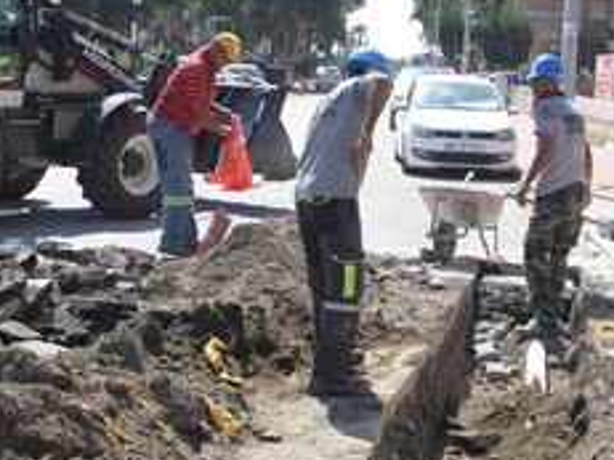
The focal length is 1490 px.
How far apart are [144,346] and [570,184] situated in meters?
4.20

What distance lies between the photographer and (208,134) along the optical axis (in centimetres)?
1528

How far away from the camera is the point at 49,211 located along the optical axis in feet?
52.8

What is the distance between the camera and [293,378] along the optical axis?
8.07 m

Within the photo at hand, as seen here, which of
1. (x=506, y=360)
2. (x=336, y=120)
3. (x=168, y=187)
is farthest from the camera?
(x=168, y=187)

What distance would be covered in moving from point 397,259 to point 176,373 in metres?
5.56

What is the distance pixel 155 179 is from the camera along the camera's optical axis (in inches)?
608

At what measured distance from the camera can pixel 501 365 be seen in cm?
998

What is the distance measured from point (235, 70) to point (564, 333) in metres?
6.72

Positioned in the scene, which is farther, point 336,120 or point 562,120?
point 562,120

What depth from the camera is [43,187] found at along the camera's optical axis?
18759 millimetres

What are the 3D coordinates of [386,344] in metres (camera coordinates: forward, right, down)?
(8.90, 0.48, 0.69)

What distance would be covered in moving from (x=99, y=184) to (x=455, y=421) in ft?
23.5

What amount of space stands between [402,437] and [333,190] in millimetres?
1344

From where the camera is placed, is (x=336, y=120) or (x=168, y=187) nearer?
(x=336, y=120)

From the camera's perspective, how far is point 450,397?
29.7 feet

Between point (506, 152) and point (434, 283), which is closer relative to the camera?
point (434, 283)

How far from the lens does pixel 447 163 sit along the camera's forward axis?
23.1 meters

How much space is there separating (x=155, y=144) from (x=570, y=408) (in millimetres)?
5460

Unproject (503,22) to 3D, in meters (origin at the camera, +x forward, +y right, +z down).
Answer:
(78.56, 10.39, -10.92)

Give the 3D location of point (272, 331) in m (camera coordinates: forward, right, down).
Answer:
(8.68, -0.20, 0.59)

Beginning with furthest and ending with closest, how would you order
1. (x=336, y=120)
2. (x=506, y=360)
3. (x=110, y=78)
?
1. (x=110, y=78)
2. (x=506, y=360)
3. (x=336, y=120)

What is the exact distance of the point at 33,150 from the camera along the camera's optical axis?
1479 cm
